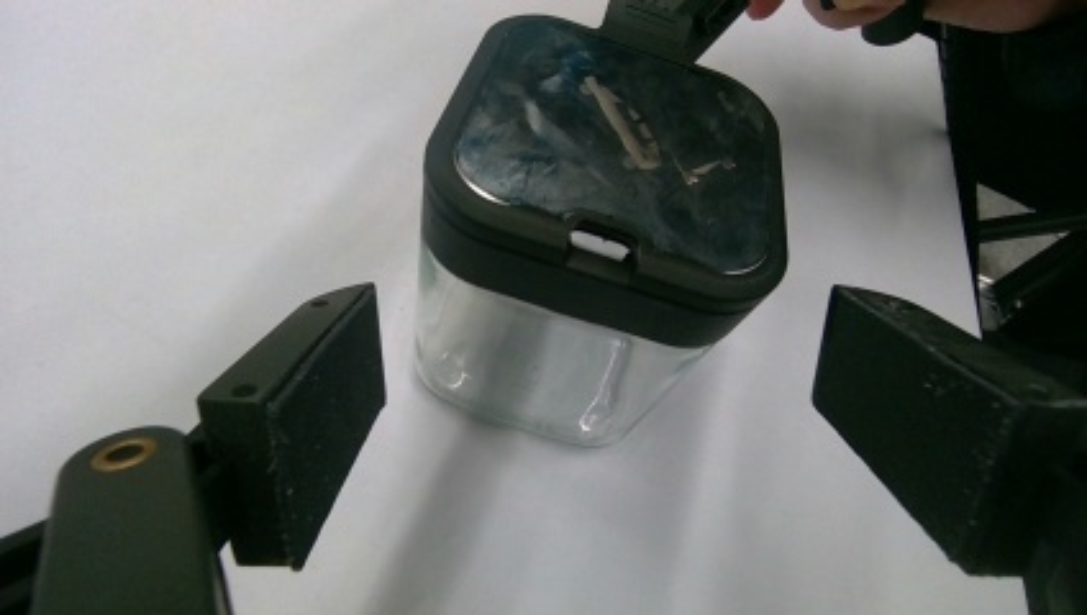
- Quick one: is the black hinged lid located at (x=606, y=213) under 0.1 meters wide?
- Yes
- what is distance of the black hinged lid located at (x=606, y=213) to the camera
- 0.103 meters
